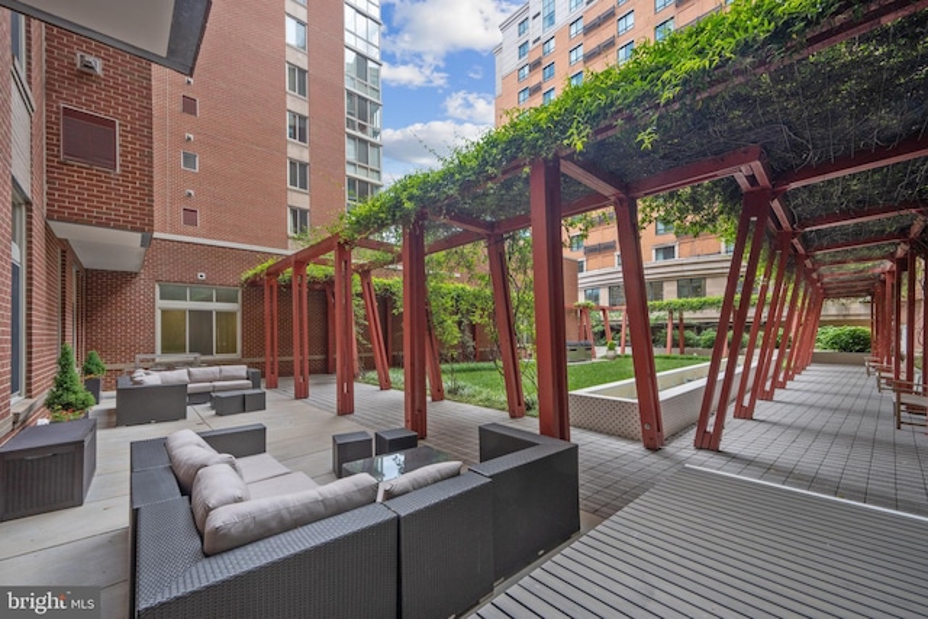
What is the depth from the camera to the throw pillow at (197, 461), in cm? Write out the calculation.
Edge pixels: (174, 475), (233, 456)
Real size across the line of sight ≈ 35.1 cm
Apparent size = √((233 − 174)² + (475 − 456)²) = 62 px
Focal length ≈ 400 px
Distance = focal length × real size ÷ apparent size = 400 × 35.1 ÷ 62 = 226.5 cm
